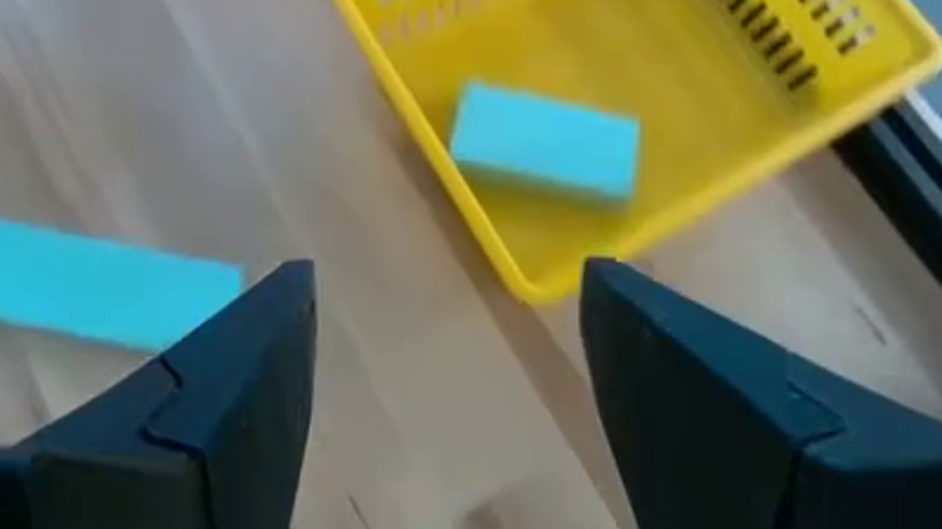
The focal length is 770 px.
Input: Hey, quick one: is the teal block at x=541, y=142 or the yellow bin at x=655, y=43 the smaller object in real life? Return JSON.
Output: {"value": "teal block"}
Input: On screen, must the yellow bin at x=655, y=43 move down or up to reach the teal block at x=541, y=142? Return JSON.
Output: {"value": "down"}
